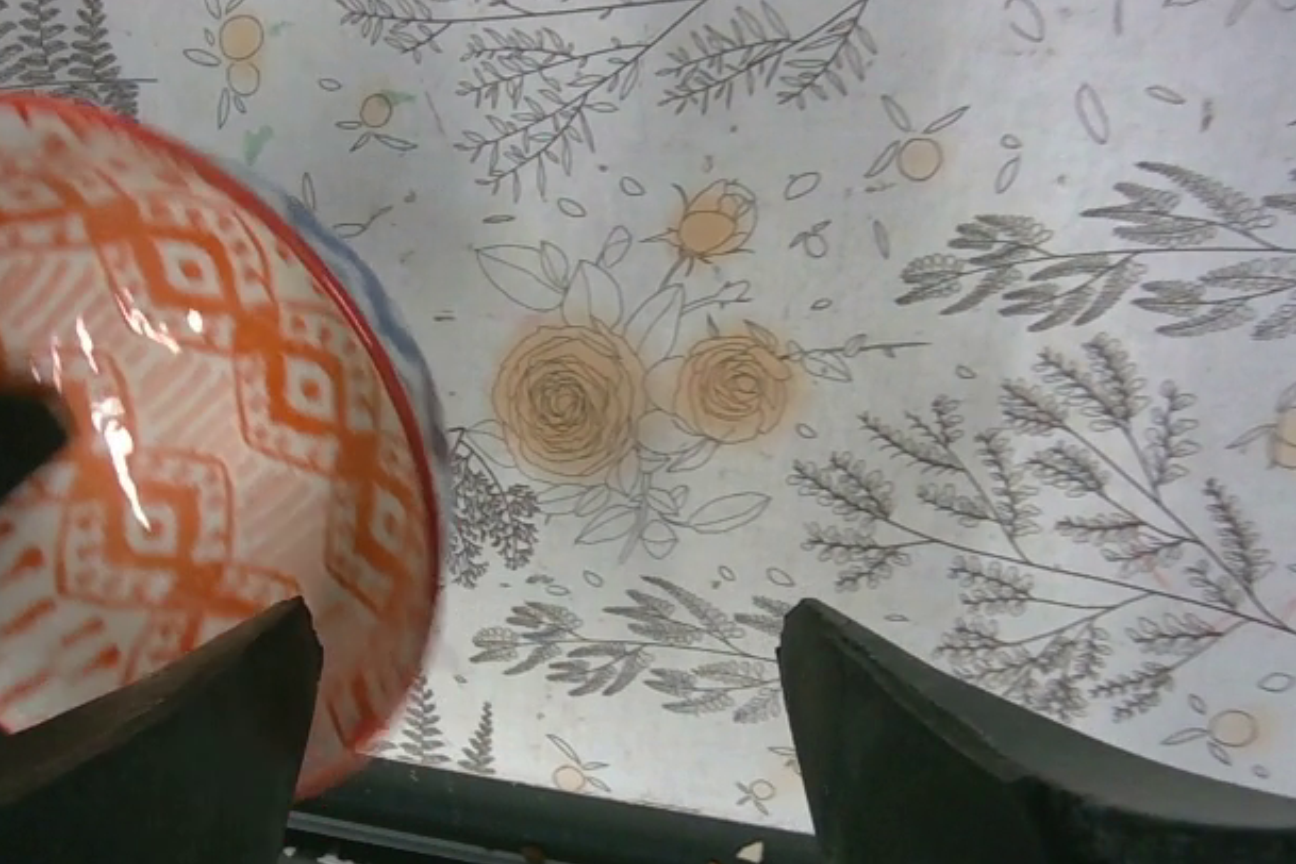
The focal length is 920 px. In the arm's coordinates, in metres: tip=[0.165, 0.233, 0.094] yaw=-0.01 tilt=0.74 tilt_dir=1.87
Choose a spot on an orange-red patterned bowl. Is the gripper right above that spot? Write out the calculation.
Orange-red patterned bowl: pixel (26, 243)
Going straight down, the gripper lands at: (648, 518)
Error right in the image: about -0.090 m
Error up in the image: about 0.063 m
Image right, in the arm's axes = (cos(yaw), sin(yaw)) = (cos(-0.01), sin(-0.01)) = (1.000, -0.010)
Image up, in the arm's axes = (-sin(yaw), cos(yaw)) = (0.010, 1.000)
Move = error right * image right + error up * image up = -0.090 * (1.000, -0.010) + 0.063 * (0.010, 1.000) = (-0.089, 0.064) m
New position = tip + move = (0.165, 0.233) + (-0.089, 0.064) = (0.076, 0.297) m
Length of the move = sqrt((-0.089)^2 + 0.064^2) = 0.110 m
Lined up (within 0.02 m)? 0.110 >= 0.02, so no
